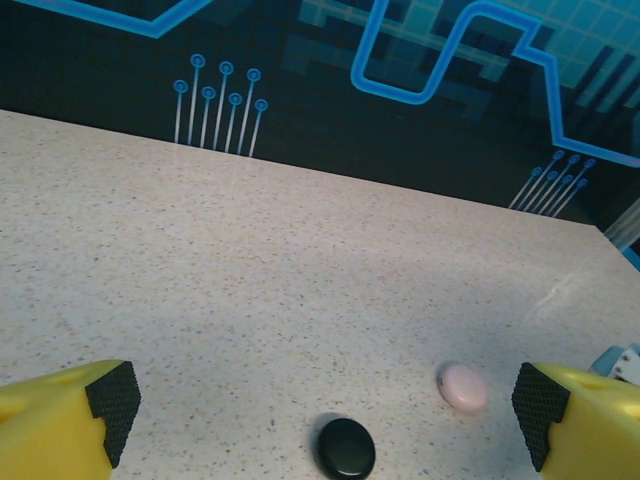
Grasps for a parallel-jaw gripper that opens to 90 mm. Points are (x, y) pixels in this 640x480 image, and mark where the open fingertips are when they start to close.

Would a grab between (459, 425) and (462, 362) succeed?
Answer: Yes

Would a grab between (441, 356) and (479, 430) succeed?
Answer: Yes

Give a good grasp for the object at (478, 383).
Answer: [[435, 364], [486, 420]]

